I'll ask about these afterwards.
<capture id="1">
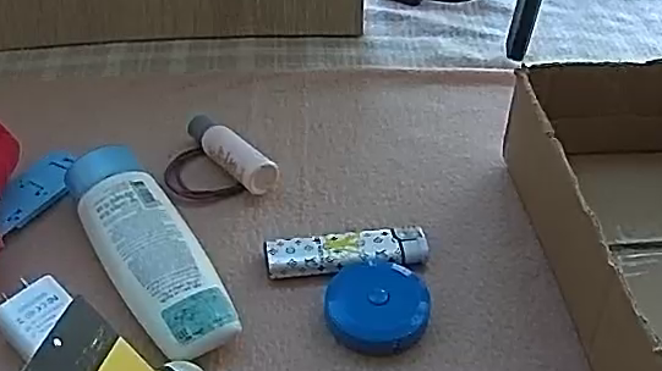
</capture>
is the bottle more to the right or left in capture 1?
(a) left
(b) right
(a) left
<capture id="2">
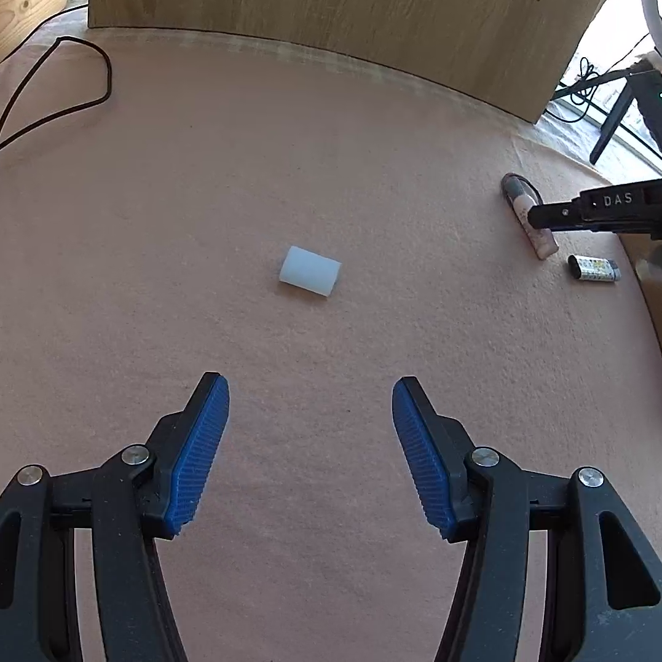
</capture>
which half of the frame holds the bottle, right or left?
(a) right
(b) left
(a) right
